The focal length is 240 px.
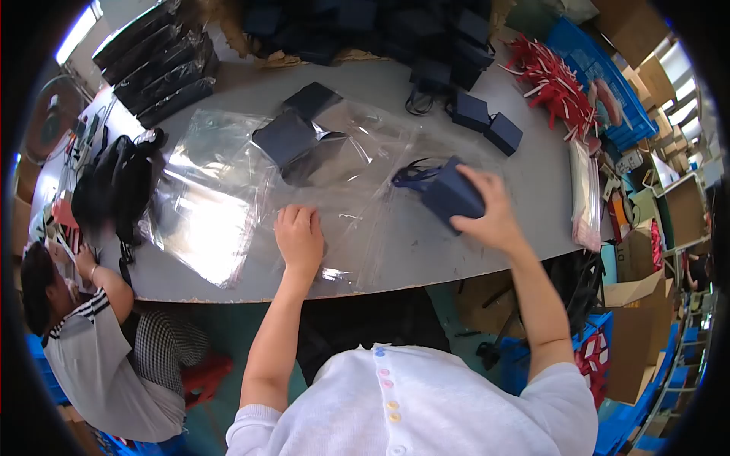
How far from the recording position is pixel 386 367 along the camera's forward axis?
0.900 ft

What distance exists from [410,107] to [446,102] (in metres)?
0.11

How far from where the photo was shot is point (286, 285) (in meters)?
0.33

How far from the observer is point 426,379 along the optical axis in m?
0.23

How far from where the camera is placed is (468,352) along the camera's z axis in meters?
1.10

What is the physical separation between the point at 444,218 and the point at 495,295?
50.6 centimetres

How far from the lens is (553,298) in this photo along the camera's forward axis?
0.912 feet

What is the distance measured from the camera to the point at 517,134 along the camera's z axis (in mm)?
511

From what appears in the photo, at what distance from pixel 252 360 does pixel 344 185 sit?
351mm

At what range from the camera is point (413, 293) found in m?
0.54

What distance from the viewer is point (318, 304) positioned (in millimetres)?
541

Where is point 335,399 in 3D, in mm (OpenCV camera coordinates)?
(-43, 181, 207)

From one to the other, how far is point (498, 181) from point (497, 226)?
0.300 feet

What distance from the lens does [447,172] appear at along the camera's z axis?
1.113 ft

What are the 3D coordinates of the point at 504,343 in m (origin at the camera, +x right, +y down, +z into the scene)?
(0.711, 0.612, 1.047)

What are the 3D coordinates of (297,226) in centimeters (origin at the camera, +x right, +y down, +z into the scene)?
(-11.4, -0.9, 33.4)
